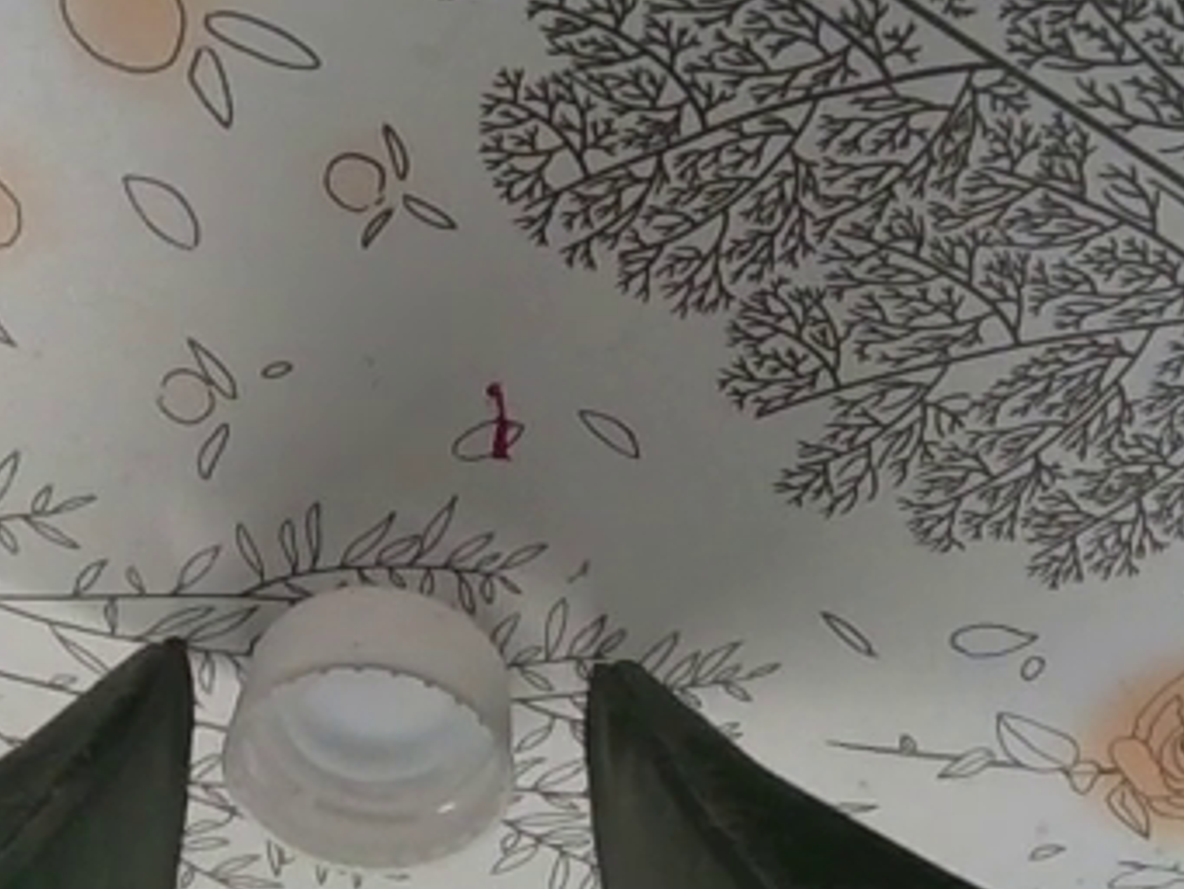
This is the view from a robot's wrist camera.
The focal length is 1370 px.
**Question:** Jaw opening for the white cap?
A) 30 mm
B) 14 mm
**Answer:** A)

